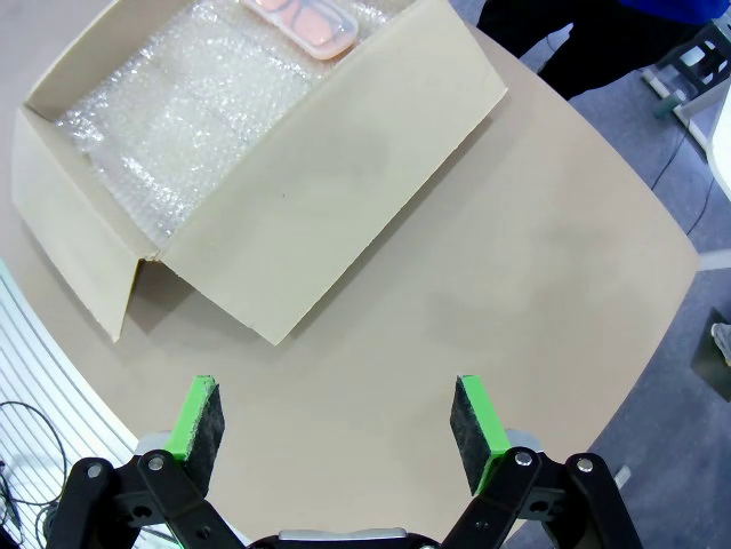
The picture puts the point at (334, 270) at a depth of three hundred fifty-five millimetres.
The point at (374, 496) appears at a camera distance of three hundred eighty millimetres.
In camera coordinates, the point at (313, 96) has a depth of three hundred three millimetres.
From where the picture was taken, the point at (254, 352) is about three hundred eighty-four millimetres away.
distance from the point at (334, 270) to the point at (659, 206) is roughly four hundred millimetres
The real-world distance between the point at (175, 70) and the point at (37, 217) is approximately two hundred twenty-one millimetres.
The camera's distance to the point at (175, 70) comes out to three hundred eighty-five millimetres.
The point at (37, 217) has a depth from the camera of three hundred thirty-one millimetres.
